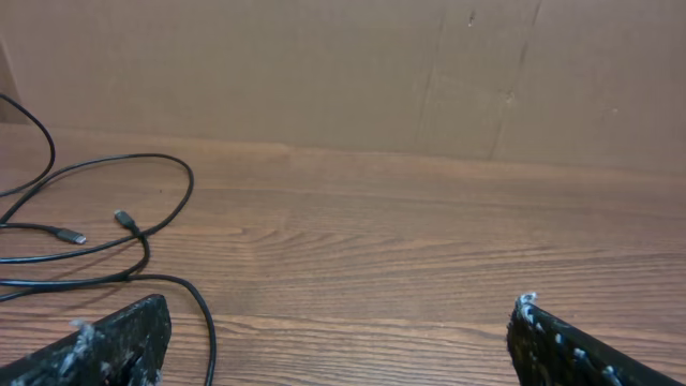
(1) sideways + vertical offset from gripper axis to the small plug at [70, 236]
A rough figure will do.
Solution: Left 11 inches / down 5 inches
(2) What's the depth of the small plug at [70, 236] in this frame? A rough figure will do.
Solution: Approx. 14 inches
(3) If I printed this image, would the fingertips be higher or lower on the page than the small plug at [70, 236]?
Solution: Lower
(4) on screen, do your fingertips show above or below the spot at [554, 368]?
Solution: Above
